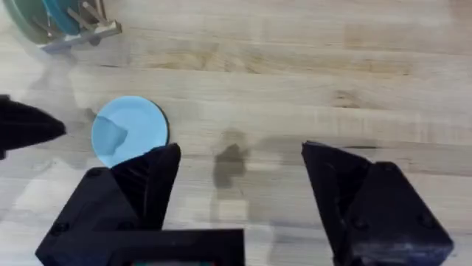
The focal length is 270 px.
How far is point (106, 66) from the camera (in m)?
0.424
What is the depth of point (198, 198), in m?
0.398
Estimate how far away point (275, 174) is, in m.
0.398
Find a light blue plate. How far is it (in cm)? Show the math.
Position in the image: (130, 128)
Endpoints: (91, 141), (163, 113)
Apparent span = sqrt((163 - 91)**2 + (141 - 113)**2) = 77 px
Real span ~ 11.7 cm
Distance from the camera = focal length * real span / apparent span = 270 * 11.7 / 77 = 41.0 cm
